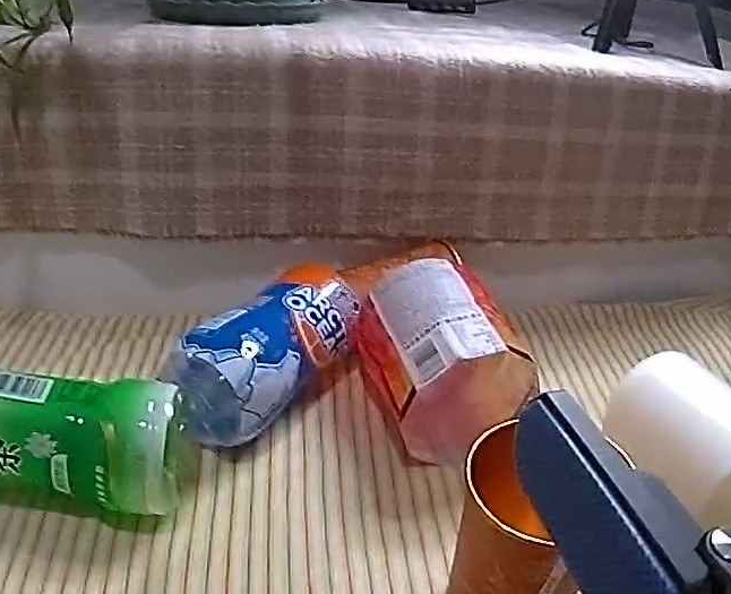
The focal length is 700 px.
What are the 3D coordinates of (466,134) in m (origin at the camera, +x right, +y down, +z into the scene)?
(0.072, -0.110, 0.470)

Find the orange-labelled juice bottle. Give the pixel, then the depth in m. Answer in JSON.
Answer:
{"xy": [437, 342], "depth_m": 0.366}

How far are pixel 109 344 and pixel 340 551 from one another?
0.731 ft

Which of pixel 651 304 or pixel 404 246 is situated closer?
pixel 404 246

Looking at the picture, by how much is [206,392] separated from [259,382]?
0.028m

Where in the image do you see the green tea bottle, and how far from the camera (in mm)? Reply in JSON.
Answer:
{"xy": [69, 461], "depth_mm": 294}

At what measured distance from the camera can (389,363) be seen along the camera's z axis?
0.383 meters

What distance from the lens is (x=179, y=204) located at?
451mm

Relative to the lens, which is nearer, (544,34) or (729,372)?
(729,372)

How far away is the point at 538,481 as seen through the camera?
103 mm

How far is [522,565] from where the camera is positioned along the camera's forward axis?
0.244 m

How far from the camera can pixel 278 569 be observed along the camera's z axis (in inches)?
12.22

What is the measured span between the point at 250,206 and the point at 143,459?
0.217 metres

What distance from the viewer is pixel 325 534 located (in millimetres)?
334

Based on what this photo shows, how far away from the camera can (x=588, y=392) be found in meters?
0.464

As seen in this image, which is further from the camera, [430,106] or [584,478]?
[430,106]

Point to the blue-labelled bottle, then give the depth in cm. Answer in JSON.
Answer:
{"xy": [261, 376], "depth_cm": 35.8}

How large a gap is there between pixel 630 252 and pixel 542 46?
18.2cm

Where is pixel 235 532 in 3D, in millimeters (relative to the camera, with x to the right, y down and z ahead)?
(-59, 117, 327)

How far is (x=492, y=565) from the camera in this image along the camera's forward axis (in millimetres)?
252
